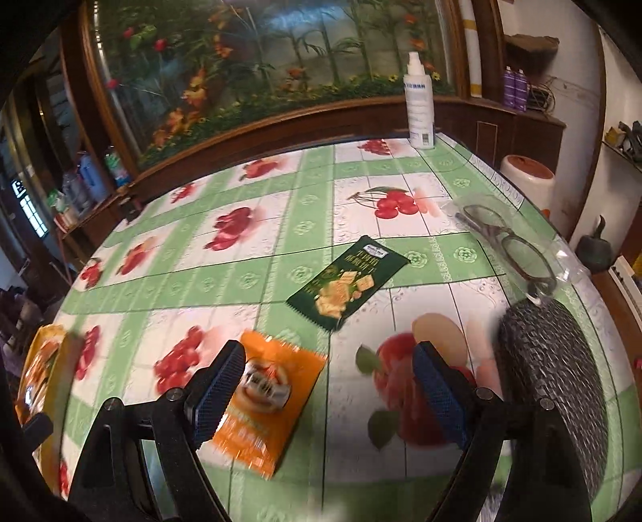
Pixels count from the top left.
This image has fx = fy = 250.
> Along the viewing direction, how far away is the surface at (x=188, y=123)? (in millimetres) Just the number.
898
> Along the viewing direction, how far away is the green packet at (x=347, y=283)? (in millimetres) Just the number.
183
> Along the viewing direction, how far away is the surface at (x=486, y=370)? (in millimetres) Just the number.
125
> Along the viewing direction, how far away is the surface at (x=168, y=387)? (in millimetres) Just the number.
156
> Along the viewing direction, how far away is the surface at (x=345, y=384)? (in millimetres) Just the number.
142
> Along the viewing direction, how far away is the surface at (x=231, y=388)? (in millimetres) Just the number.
90
